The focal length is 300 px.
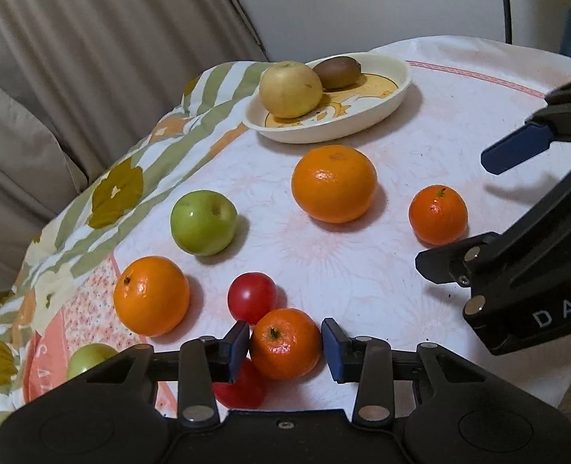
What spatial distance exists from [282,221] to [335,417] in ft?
0.604

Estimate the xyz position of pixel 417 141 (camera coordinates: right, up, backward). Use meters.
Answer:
(0.116, 0.082, -0.237)

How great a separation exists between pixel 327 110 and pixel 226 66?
919mm

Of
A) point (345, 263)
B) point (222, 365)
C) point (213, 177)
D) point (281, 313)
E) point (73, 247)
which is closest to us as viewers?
point (222, 365)

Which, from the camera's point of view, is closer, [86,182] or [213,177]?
[213,177]

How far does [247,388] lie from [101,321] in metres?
0.199

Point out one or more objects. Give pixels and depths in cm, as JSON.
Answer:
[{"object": "small mandarin", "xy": [285, 343], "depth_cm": 13.8}]

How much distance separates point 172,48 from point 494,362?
1504 millimetres

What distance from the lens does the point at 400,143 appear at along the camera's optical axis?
0.242 metres

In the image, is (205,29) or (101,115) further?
(205,29)

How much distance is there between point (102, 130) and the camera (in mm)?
1078

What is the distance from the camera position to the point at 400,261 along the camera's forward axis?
0.173 m

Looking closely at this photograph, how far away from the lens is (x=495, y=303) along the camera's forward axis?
0.199 feet

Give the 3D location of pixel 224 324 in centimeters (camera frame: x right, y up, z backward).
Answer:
(-4.2, -6.3, -19.3)

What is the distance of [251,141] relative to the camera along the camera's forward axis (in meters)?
0.343

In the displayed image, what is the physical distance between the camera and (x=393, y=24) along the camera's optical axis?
0.750 metres

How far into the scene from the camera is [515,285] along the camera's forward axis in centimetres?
6.0

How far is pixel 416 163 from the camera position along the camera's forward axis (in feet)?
0.724
